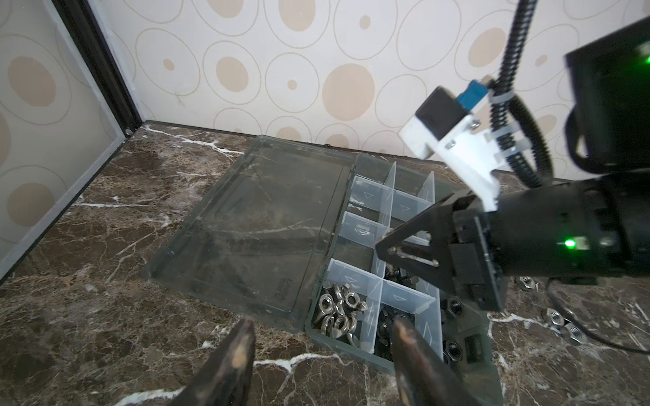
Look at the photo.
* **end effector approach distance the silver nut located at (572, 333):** 14.2 cm
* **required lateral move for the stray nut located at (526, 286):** Right
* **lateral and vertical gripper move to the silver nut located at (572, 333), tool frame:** Right 35.0 cm and down 21.0 cm
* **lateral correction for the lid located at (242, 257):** Left
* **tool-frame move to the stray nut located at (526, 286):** Right 31.1 cm, down 17.7 cm and forward 19.1 cm
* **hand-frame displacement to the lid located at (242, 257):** Left 10.9 cm, down 11.6 cm and forward 18.3 cm
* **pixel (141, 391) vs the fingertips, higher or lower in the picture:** Lower
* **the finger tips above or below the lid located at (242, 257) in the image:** Below
